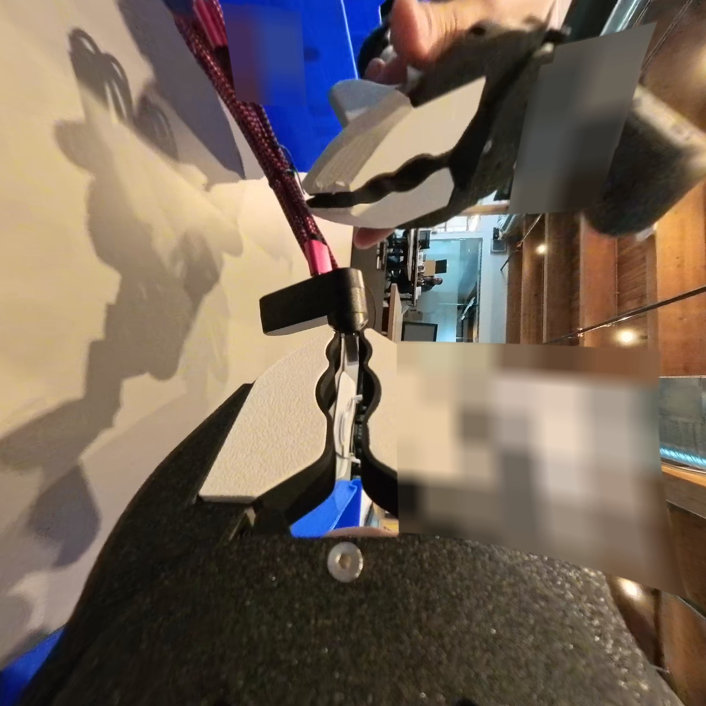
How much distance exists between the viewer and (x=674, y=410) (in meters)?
1.96

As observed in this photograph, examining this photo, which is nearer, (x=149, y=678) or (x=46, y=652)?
(x=149, y=678)

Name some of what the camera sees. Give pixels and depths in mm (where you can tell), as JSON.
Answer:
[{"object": "cable", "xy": [244, 114]}, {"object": "black hub", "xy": [305, 305], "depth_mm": 141}]

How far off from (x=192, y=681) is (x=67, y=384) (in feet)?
0.52

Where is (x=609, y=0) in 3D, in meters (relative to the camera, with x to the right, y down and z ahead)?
(2.848, -3.918, 3.289)

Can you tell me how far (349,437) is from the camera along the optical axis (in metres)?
0.73

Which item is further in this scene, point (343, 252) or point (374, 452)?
point (343, 252)

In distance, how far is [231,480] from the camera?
6.6cm

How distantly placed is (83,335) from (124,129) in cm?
11.6

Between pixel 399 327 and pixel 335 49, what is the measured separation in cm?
223.0

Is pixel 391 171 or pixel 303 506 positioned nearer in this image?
pixel 303 506

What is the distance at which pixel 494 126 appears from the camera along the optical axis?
15.2 centimetres

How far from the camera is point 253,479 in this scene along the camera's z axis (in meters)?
0.07

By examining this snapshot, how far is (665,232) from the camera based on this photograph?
2808 millimetres

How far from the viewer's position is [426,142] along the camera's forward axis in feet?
0.46

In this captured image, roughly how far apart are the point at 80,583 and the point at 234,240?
0.808 feet

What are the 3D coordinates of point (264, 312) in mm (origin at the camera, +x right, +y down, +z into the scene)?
(-46, -21, 153)

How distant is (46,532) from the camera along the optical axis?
0.14 m
